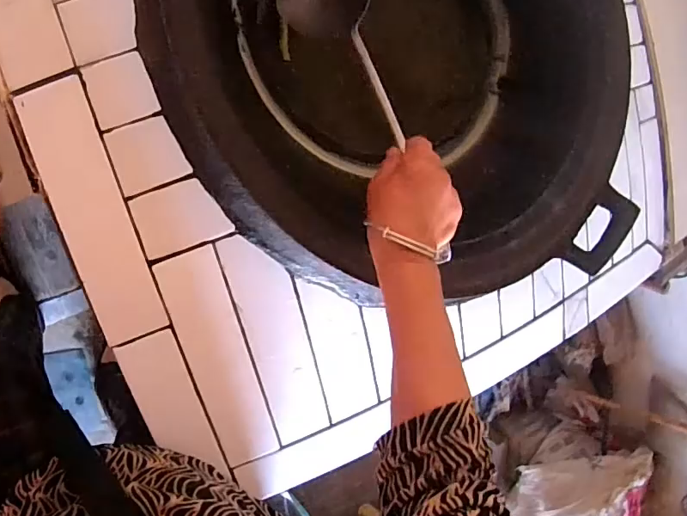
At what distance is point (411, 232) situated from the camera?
0.420 meters

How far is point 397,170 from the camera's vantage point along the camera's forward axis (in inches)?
17.03

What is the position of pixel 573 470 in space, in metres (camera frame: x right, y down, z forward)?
(0.690, 0.574, 1.326)

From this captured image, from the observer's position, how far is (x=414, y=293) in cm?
41.2

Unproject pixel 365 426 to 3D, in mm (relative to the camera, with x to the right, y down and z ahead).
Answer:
(31, 186, 575)

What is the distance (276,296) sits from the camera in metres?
0.499

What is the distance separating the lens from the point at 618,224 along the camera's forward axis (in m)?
0.601

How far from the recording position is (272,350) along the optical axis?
51.0cm

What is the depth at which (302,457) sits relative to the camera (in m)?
0.555

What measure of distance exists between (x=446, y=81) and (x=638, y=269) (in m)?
0.432

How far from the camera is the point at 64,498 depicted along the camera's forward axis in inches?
13.91

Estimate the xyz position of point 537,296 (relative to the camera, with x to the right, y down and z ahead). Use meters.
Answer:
(0.259, 0.048, 0.665)

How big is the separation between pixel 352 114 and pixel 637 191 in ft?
1.548

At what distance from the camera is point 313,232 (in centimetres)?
46.2
